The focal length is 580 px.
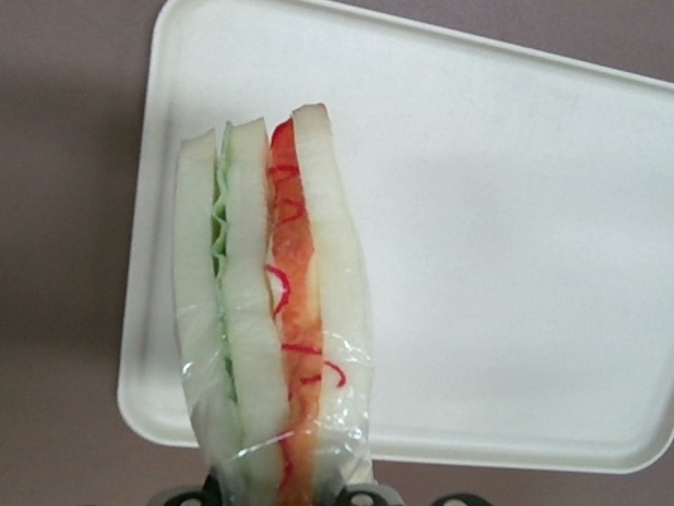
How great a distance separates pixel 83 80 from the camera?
0.297 metres

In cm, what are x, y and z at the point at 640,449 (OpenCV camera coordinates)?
(22.5, 14.6, 42.5)

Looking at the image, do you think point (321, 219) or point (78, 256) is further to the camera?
point (78, 256)

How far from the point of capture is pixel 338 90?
31.3 cm

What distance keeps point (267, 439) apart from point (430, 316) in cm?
24.6

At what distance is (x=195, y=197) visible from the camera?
163 millimetres

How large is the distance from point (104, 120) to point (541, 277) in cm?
27.2

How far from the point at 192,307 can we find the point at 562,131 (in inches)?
10.52

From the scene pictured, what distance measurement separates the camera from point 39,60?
0.957 feet

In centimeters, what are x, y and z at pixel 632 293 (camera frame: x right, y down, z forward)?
(19.7, 2.7, 38.0)

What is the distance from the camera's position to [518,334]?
14.90 inches

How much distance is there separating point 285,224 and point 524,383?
0.295 m

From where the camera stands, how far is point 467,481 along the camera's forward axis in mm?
413

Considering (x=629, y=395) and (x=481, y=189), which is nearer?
(x=481, y=189)

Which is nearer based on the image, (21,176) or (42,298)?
(21,176)

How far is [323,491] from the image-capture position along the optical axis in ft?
0.408

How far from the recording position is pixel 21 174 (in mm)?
309

